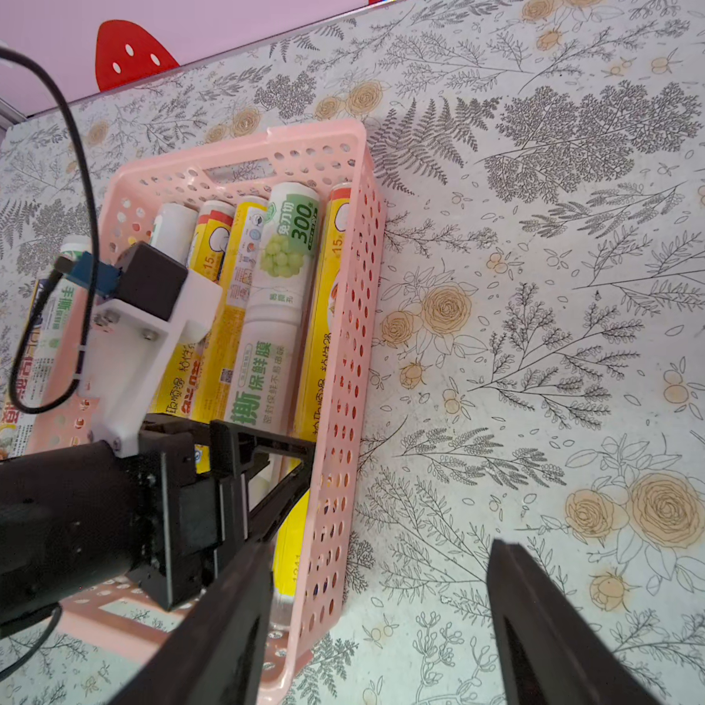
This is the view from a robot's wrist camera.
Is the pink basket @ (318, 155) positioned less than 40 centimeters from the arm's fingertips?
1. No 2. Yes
2
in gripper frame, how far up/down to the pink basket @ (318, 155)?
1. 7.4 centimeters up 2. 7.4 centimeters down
1
